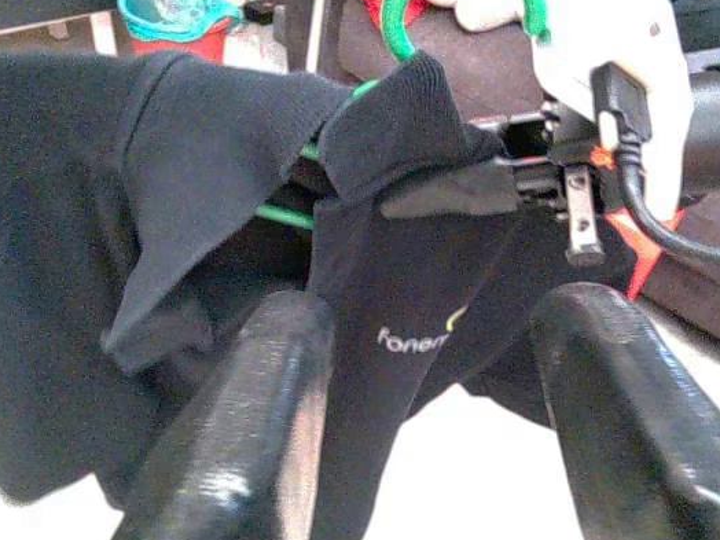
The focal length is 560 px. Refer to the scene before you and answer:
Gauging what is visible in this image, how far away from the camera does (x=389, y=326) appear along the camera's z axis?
313 millimetres

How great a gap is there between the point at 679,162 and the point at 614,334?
0.17 m

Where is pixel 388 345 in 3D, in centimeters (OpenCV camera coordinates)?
(1.7, 4.5, 32.6)

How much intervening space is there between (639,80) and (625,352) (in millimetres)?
150

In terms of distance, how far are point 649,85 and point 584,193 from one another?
0.05 meters

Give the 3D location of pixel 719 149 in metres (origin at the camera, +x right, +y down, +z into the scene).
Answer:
(0.150, -0.051, 0.220)

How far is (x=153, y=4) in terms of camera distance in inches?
47.60

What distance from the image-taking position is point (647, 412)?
0.202 feet

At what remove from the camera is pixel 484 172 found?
23.3 centimetres

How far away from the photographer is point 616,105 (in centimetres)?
17.5

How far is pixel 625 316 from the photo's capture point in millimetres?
78

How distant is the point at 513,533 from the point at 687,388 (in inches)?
35.95

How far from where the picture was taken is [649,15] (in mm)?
174

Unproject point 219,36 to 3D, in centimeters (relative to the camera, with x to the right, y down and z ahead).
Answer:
(-31.1, -52.0, 126.1)

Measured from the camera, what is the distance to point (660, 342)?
0.238ft

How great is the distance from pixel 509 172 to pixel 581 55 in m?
0.06

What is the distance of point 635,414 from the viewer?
6.2 cm
